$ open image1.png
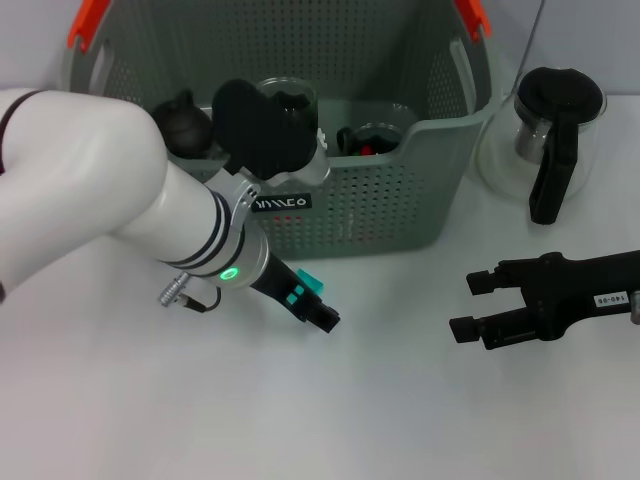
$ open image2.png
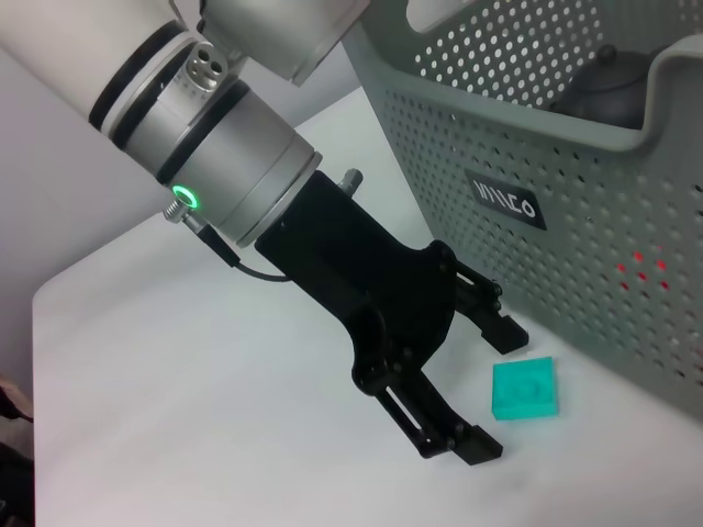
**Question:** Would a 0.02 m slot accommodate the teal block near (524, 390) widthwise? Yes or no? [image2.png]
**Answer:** No.

